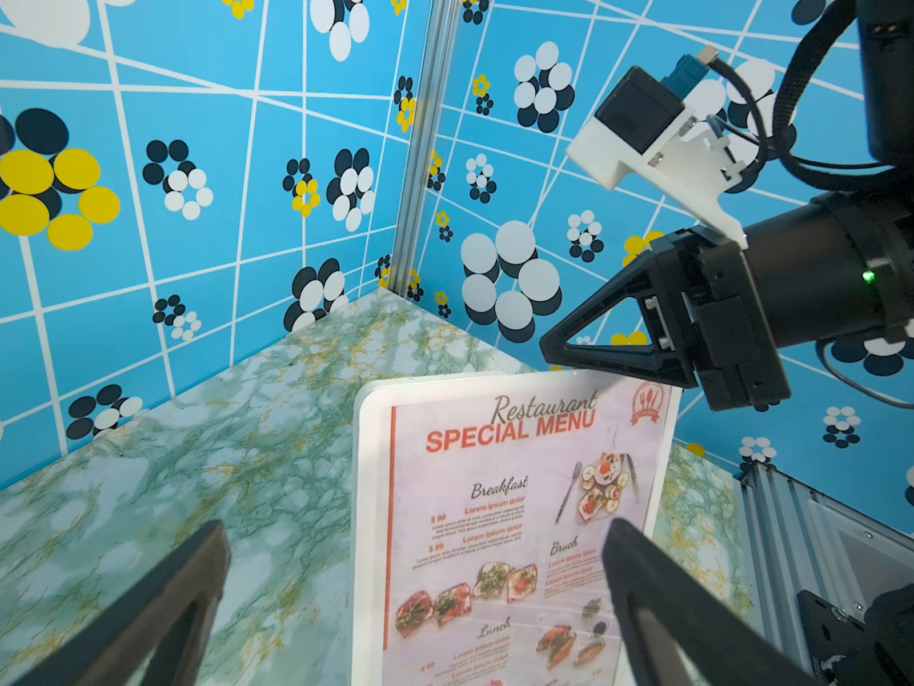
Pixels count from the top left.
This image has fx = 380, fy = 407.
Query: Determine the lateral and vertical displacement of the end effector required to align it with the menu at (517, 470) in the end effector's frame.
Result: Right by 66 mm and down by 90 mm
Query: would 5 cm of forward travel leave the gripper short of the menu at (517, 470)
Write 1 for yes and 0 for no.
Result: 1
